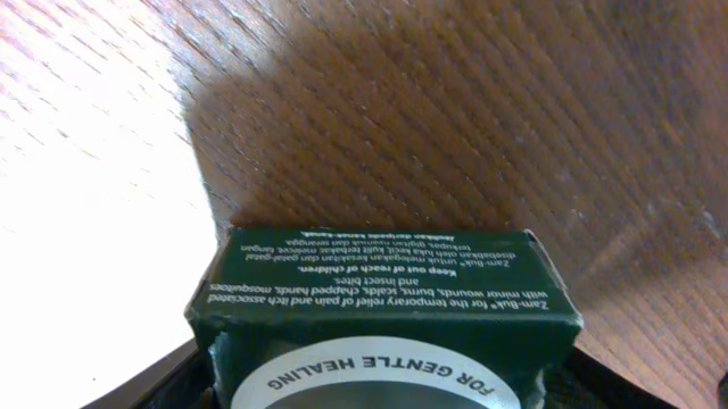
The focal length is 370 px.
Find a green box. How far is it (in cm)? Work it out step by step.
Position in the image: (347, 318)
Edges: (188, 318), (581, 318)
Span in pixels = 581 - 188 = 393 px
Actual span ≈ 6.3 cm
Distance from the camera = focal length * actual span / span in pixels = 370 * 6.3 / 393 = 5.9 cm
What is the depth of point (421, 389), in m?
0.063
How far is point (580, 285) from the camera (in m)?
0.087
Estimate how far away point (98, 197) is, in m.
0.073
